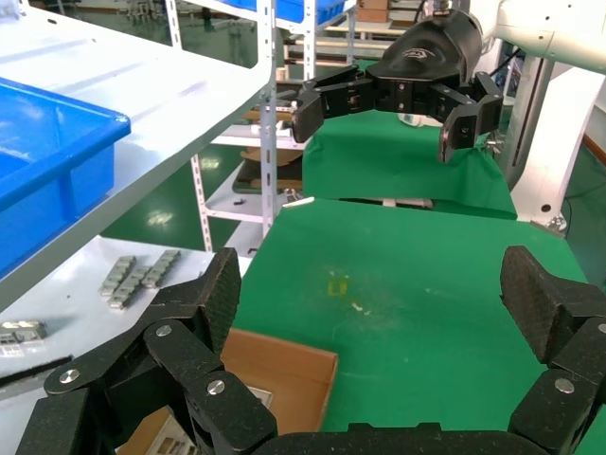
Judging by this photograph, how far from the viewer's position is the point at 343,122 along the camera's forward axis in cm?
142.9

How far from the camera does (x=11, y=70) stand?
0.593 meters

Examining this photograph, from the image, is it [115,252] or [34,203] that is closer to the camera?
[34,203]

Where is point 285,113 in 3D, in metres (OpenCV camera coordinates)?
(-0.060, -0.415, 1.516)

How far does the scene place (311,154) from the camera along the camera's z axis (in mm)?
1379

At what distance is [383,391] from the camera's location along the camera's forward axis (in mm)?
519

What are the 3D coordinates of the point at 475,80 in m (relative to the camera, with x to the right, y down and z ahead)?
(0.131, -0.112, 0.301)

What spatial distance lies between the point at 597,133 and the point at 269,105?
357.0 centimetres

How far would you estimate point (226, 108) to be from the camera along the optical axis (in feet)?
1.930

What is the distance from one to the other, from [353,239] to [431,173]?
652mm

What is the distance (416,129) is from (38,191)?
127.3cm

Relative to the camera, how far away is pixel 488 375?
0.535 m

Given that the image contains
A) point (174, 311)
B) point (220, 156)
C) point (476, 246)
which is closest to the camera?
point (174, 311)

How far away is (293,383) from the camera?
1.737ft

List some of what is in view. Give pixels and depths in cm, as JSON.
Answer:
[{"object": "green cloth", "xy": [413, 284], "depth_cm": 69.2}]

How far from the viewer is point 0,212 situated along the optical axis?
0.927ft

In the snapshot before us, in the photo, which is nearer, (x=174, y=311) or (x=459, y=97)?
(x=174, y=311)

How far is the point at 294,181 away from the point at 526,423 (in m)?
1.635
